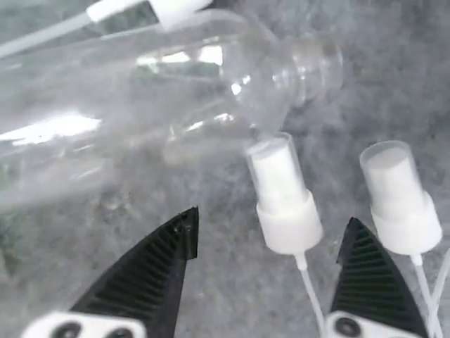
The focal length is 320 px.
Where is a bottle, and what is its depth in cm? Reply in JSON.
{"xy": [205, 87], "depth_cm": 11.8}
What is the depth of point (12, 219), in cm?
13.3
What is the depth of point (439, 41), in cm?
11.8
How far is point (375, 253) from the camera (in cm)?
10.7
